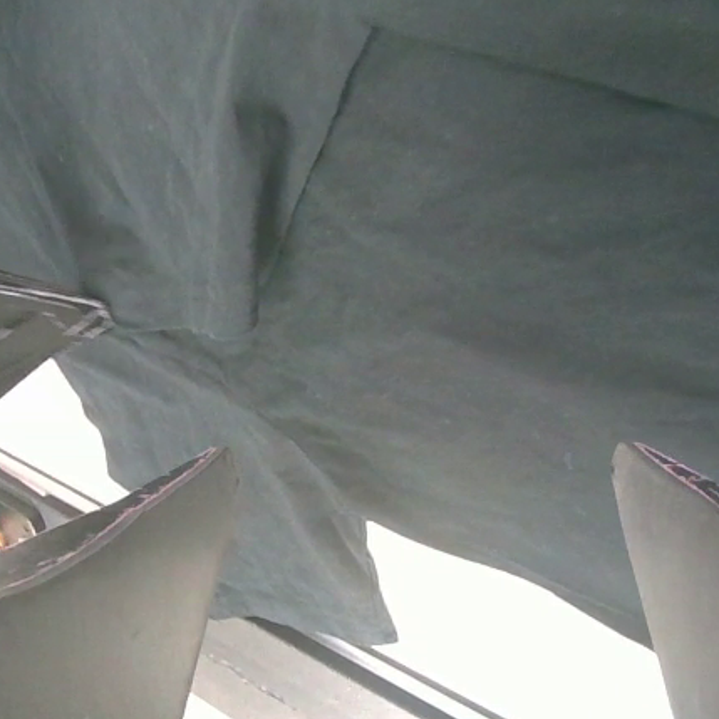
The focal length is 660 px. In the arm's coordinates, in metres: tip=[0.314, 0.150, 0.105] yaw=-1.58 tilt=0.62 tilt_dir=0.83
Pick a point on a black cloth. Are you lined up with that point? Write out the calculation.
Black cloth: at (424, 240)
Where the gripper would land if lowered vertically: (552, 326)
Error right in the picture: about -0.047 m
Error up in the picture: about 0.024 m
Picture right, in the arm's axes = (cos(yaw), sin(yaw)) = (cos(-1.58), sin(-1.58)) = (-0.009, -1.000)
Picture up, in the arm's axes = (-sin(yaw), cos(yaw)) = (1.000, -0.009)
Move = error right * picture right + error up * picture up = -0.047 * (-0.009, -1.000) + 0.024 * (1.000, -0.009) = (0.024, 0.047) m
New position = tip + move = (0.314, 0.150) + (0.024, 0.047) = (0.338, 0.197) m
Length of the move = sqrt(0.024^2 + 0.047^2) = 0.053 m
Lined up (within 0.02 m)? 0.053 >= 0.02, so no
